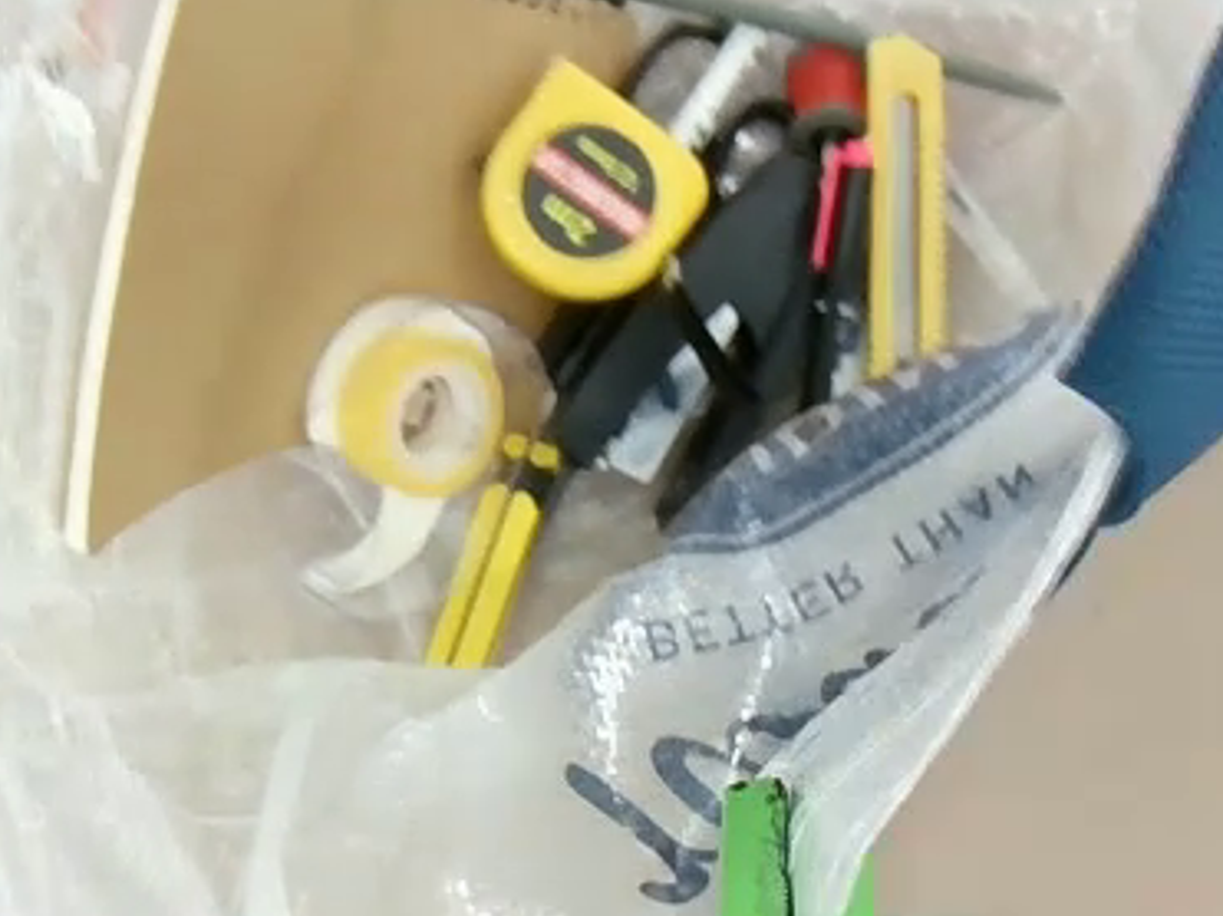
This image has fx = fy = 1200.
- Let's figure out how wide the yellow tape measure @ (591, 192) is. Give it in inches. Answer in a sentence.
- For the yellow tape measure @ (591, 192), the width is 2.3 inches.
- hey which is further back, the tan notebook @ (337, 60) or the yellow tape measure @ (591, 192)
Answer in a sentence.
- When the tan notebook @ (337, 60) and the yellow tape measure @ (591, 192) are compared by camera distance, the farther is the yellow tape measure.
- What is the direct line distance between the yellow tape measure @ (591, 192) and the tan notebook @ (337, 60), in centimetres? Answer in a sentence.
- distance from the yellow tape measure @ (591, 192) to the tan notebook @ (337, 60) is roughly 9.4 centimetres
